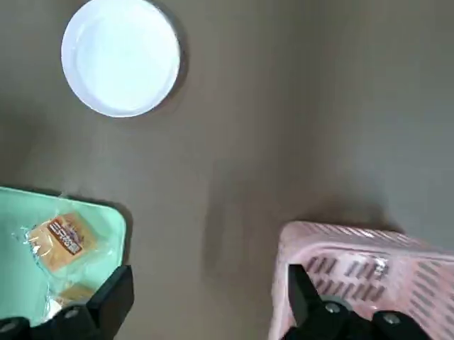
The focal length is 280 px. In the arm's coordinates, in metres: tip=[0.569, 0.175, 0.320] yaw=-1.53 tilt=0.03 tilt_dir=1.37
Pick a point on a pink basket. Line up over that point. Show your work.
Pink basket: at (379, 270)
Where the gripper would land: (228, 183)
Gap right in the image ≈ 0.264 m
Gap up in the image ≈ -0.159 m
Image right, in the arm's axes = (cos(yaw), sin(yaw)) = (cos(-1.53), sin(-1.53)) = (0.041, -0.999)
Image up, in the arm's axes = (-sin(yaw), cos(yaw)) = (0.999, 0.041)
Move = gap right × image right + gap up × image up = 0.264 × (0.041, -0.999) + (-0.159) × (0.999, 0.041) = (-0.148, -0.270) m
New position = tip + move = (0.569, 0.175) + (-0.148, -0.270) = (0.421, -0.095) m
Distance to move = √((-0.148)² + (-0.270)²) = 0.308 m
Already lined up (within 0.02 m)? 0.308 ≥ 0.02, so no
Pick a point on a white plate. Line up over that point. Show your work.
White plate: at (120, 47)
Where the gripper would land: (228, 183)
Gap right in the image ≈ -0.169 m
Gap up in the image ≈ 0.221 m
Image right, in the arm's axes = (cos(yaw), sin(yaw)) = (cos(-1.53), sin(-1.53)) = (0.041, -0.999)
Image up, in the arm's axes = (-sin(yaw), cos(yaw)) = (0.999, 0.041)
Move = gap right × image right + gap up × image up = -0.169 × (0.041, -0.999) + 0.221 × (0.999, 0.041) = (0.214, 0.178) m
New position = tip + move = (0.569, 0.175) + (0.214, 0.178) = (0.783, 0.353) m
Distance to move = √(0.214² + 0.178²) = 0.278 m
Already lined up (within 0.02 m)? 0.278 ≥ 0.02, so no
